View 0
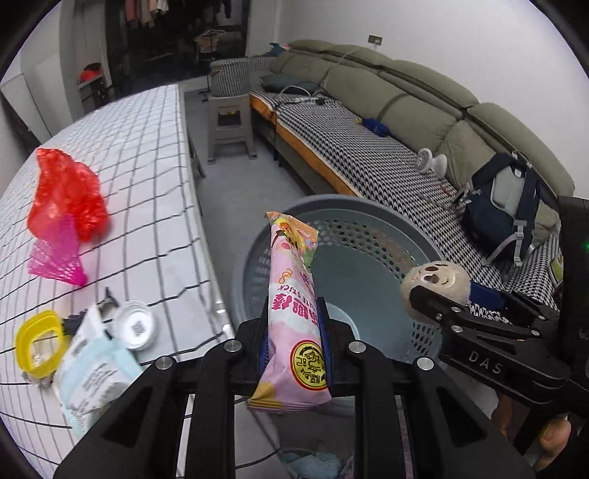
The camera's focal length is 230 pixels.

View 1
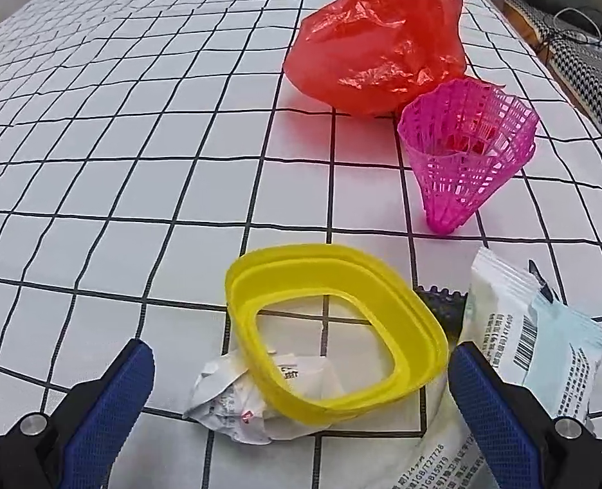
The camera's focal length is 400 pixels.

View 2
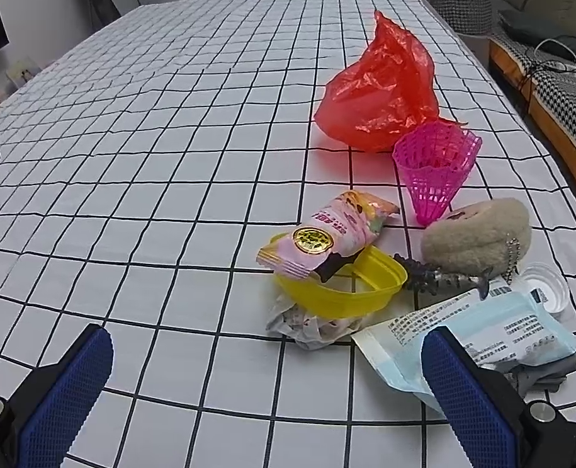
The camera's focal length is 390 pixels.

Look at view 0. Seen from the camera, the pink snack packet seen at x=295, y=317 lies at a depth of 3.4 in.
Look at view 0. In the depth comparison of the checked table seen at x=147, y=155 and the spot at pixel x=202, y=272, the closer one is the spot at pixel x=202, y=272.
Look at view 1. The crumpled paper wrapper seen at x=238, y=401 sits 4.5 in from the camera.
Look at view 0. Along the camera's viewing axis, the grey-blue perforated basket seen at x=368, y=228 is 12.5 in out.
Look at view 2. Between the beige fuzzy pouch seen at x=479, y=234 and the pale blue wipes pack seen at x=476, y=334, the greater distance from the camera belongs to the beige fuzzy pouch.
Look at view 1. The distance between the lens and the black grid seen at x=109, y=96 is 10.5 in.
